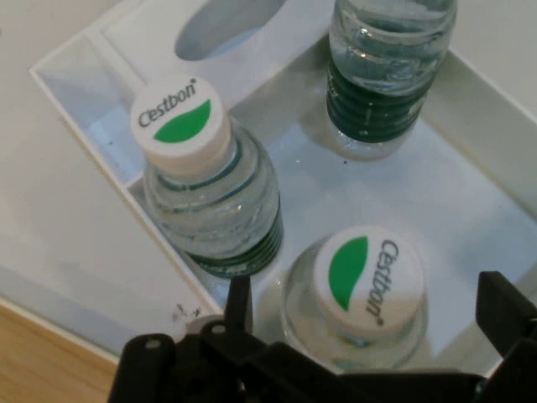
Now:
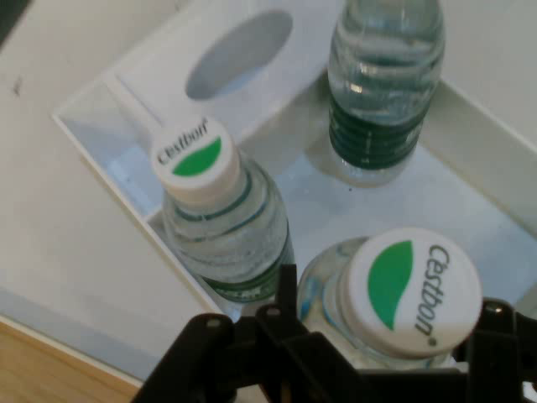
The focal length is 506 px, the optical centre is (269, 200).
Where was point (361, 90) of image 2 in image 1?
[364, 56]
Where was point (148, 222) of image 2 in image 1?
[129, 189]
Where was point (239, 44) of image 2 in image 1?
[234, 1]
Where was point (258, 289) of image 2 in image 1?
[245, 265]
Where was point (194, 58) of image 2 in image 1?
[184, 14]
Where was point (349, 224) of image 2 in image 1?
[342, 200]
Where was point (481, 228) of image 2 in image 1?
[479, 209]
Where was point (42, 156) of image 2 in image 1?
[20, 114]
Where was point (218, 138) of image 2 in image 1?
[208, 101]
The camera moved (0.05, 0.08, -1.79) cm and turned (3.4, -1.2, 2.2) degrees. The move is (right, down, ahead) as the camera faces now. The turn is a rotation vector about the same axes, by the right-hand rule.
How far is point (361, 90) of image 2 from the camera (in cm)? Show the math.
Match in image 1: (364, 56)
Lens distortion: small
Corrected for the turn = (364, 56) rotated by (-3.4, 1.2, -2.2) degrees = (369, 84)
Parallax in x = 369 - 361 = 8 px, too small to triangulate
Depth ≈ 26.9 cm
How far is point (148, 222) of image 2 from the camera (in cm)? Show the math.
Match in image 1: (129, 189)
Lens distortion: small
Corrected for the turn = (129, 189) rotated by (-3.4, 1.2, -2.2) degrees = (140, 224)
Parallax in x = 140 - 148 = -8 px, too small to triangulate
Depth ≈ 30.3 cm
